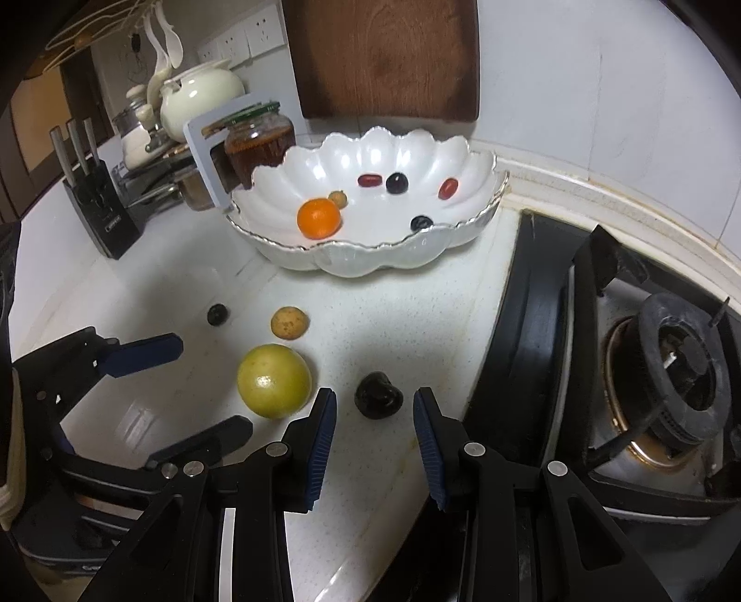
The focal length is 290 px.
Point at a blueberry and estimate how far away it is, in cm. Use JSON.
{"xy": [217, 314], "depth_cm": 23.2}
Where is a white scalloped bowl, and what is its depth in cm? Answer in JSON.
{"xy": [315, 170], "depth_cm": 34.5}
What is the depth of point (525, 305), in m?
0.207
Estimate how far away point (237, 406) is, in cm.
18.6
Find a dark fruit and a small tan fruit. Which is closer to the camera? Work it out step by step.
Dark fruit: pixel (379, 400), depth: about 15.8 cm
Small tan fruit: pixel (289, 322), depth: about 20.4 cm
Depths: 15.8 < 20.4
Closer: dark fruit
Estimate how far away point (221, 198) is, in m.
0.363
